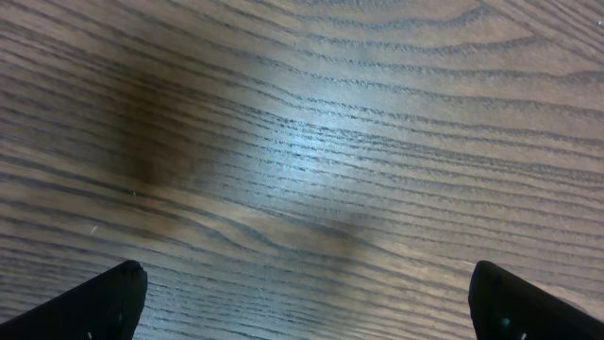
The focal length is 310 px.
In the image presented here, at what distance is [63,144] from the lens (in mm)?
114

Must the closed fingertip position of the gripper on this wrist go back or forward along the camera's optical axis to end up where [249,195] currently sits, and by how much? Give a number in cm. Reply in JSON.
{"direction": "forward", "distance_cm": 3.6}

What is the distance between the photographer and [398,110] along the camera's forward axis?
5.57 inches

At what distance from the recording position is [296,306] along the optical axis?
0.465ft

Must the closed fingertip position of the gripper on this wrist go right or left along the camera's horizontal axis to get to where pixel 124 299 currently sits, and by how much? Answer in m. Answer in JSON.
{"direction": "left", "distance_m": 0.048}

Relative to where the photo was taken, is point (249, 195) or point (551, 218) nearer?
point (249, 195)

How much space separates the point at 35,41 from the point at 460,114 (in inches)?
7.01

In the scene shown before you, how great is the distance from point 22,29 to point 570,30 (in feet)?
0.798

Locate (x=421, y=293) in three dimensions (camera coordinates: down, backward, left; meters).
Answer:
(0.062, -0.155, -0.060)

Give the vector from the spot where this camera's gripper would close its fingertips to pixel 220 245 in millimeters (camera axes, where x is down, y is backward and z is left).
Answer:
(-2, -36, 35)

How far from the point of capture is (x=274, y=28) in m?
0.126

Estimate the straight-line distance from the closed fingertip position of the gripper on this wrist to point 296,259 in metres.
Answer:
0.044

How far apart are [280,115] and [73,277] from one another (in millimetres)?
105

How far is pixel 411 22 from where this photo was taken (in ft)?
0.452

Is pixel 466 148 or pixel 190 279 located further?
pixel 466 148

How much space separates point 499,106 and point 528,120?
0.019 metres

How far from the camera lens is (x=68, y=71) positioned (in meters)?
0.112

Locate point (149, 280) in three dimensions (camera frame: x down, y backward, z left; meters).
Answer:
(0.046, -0.127, 0.064)

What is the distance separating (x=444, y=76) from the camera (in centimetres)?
14.4

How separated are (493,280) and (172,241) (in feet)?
0.376

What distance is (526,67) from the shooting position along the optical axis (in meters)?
0.153

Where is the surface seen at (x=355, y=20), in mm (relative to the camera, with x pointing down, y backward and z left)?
(-66, -132, -23)

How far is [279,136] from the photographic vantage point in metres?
0.131

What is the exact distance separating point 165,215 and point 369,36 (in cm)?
11.6
